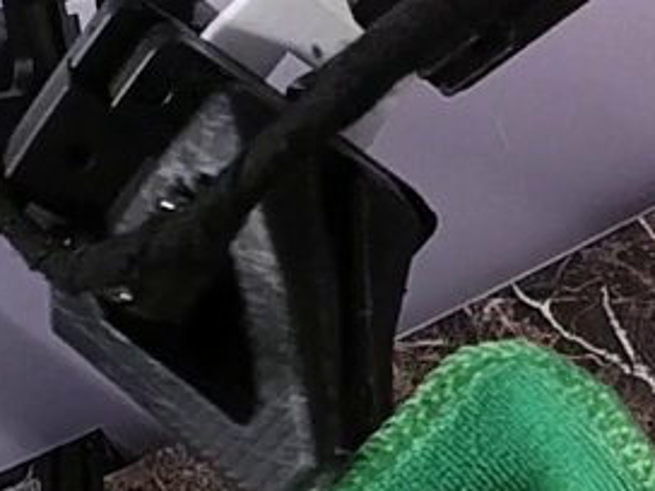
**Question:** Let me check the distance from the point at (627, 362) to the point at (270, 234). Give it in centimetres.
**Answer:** 44.2 cm

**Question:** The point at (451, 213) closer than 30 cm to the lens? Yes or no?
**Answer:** no

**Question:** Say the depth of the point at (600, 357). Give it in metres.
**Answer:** 0.534 m

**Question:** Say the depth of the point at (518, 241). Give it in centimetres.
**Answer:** 67.0 cm

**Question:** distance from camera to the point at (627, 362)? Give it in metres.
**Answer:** 0.521 m

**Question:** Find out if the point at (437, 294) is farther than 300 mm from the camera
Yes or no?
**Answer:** yes

